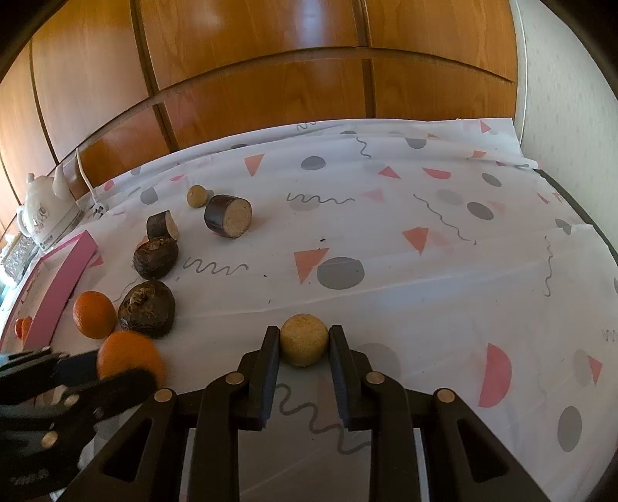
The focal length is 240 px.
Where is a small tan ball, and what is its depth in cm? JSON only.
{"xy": [303, 340], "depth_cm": 10.4}
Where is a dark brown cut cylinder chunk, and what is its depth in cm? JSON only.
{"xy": [226, 213], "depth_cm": 17.7}
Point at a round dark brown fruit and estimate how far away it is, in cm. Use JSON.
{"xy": [146, 309], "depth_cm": 12.5}
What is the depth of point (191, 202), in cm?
24.2
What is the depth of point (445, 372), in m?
0.096
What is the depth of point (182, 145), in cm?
37.2
